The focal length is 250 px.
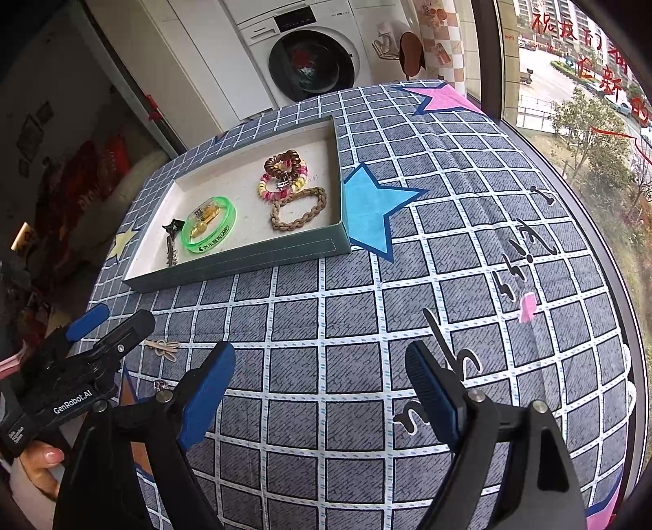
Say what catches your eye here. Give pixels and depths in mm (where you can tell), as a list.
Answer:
- gold hair clip (163, 349): 215 mm
- grey tray (245, 261): 214 mm
- braided brown bracelet (300, 208)
- green bangle (210, 228)

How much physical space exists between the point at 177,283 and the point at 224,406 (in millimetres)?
150

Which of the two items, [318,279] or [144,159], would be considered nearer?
[318,279]

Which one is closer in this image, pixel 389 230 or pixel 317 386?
pixel 317 386

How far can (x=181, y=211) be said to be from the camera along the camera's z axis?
34.3 centimetres

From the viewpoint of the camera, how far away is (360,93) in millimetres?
379

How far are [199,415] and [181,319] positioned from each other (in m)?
0.185

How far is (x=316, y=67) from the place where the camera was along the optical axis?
93.4 cm

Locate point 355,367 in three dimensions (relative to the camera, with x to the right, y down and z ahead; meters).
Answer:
(0.024, 0.059, 0.157)

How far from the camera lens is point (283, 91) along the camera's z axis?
111.8cm

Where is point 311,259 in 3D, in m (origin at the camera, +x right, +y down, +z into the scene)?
(-0.006, -0.016, 0.210)

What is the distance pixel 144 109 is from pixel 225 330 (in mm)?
1408

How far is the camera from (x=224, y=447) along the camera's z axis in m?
0.151

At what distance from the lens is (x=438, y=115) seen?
0.279m

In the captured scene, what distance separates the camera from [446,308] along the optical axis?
15.6 centimetres

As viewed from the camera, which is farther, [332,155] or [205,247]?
[332,155]

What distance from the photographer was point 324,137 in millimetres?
307

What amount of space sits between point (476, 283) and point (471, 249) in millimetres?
31
